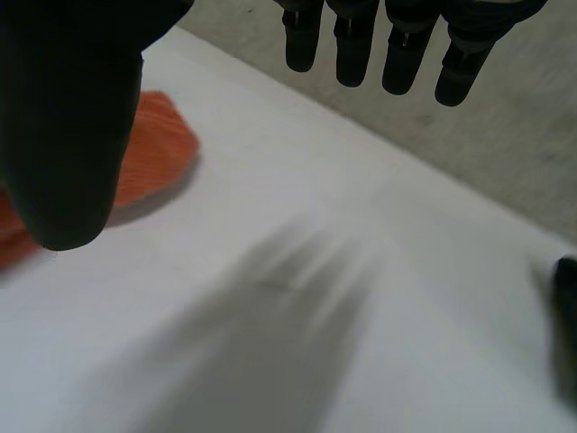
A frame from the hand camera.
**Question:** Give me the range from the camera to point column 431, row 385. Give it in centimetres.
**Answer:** 22.7

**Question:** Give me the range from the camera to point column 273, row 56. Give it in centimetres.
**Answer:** 74.2

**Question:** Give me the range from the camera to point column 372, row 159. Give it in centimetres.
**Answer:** 55.3

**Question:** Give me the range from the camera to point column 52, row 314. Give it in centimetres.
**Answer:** 17.7

